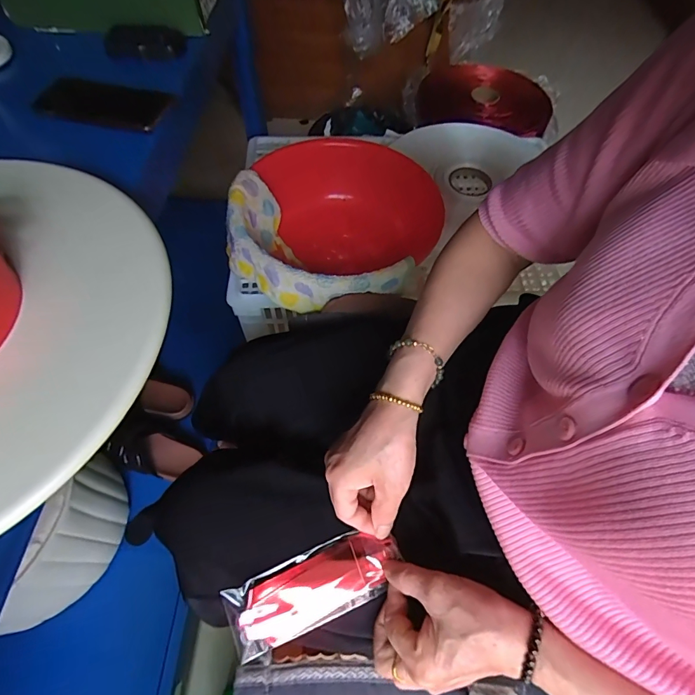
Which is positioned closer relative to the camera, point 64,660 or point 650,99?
point 650,99

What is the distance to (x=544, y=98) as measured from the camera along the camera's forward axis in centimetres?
112.0

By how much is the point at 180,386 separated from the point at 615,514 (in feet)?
2.69

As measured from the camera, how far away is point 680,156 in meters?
0.20

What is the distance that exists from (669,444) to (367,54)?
1358 millimetres

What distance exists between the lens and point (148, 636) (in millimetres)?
741

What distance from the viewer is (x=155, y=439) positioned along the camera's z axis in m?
0.79

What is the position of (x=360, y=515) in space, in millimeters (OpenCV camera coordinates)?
(11, 142, 342)

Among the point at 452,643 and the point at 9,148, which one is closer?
the point at 452,643

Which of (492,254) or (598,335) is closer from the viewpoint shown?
(598,335)

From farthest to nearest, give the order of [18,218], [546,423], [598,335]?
[18,218] → [546,423] → [598,335]

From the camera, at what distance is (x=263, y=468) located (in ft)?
1.27

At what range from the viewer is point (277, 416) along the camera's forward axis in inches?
17.75

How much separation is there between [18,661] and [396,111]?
5.023 feet

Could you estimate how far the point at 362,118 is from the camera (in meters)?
1.12

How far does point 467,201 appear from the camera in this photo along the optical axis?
0.80 m

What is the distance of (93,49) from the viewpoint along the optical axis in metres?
0.62

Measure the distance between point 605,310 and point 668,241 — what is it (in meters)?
0.04

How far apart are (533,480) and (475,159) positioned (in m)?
0.77

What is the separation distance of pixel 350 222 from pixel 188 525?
1.838ft

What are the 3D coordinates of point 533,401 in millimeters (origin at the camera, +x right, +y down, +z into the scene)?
(130, 38, 284)

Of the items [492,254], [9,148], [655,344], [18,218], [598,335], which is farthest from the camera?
[9,148]

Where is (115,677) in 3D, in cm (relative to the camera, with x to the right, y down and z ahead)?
(-40.0, 56.8, 69.7)
